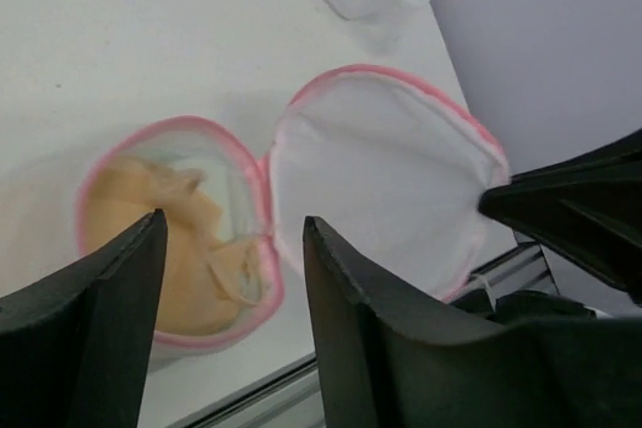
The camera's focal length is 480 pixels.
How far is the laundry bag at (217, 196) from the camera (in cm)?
30.0
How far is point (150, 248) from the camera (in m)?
0.126
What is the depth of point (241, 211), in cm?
34.3
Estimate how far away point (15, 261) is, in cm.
33.8
